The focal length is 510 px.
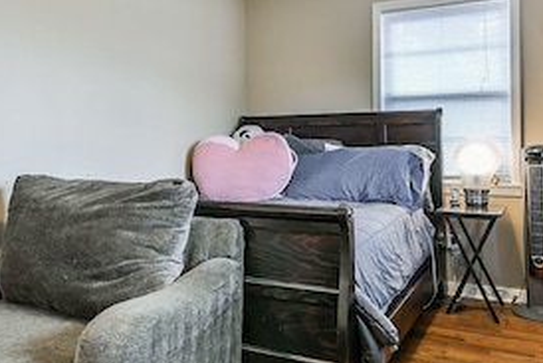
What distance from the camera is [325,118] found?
387cm

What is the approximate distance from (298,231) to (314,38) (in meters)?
2.46

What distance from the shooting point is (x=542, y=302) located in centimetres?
336

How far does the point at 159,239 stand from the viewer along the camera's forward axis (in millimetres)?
1798

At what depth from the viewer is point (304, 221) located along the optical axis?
1.94 m

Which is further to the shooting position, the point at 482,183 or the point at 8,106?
the point at 482,183

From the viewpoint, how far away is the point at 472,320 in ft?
10.7

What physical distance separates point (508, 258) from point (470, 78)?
4.05ft

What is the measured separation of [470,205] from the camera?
339cm

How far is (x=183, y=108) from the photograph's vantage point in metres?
3.55

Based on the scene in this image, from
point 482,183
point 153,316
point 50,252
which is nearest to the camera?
point 153,316

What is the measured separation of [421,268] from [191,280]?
5.49 feet

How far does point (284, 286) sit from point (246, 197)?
48.9 inches

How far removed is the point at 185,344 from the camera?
1614 mm

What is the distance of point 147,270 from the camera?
1759mm

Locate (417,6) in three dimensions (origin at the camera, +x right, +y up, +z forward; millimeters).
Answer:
(1030, 1261, 3639)

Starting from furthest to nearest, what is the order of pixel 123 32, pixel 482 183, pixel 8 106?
1. pixel 482 183
2. pixel 123 32
3. pixel 8 106

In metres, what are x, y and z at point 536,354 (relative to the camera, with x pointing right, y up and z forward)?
(1.33, -0.86, 2.79)

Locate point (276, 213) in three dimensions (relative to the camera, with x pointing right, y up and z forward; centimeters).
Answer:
(1, -11, 198)

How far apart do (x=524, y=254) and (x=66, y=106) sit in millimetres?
2975

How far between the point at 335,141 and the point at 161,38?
4.76 feet

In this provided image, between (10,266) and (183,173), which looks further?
(183,173)

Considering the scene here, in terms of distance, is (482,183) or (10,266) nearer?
(10,266)
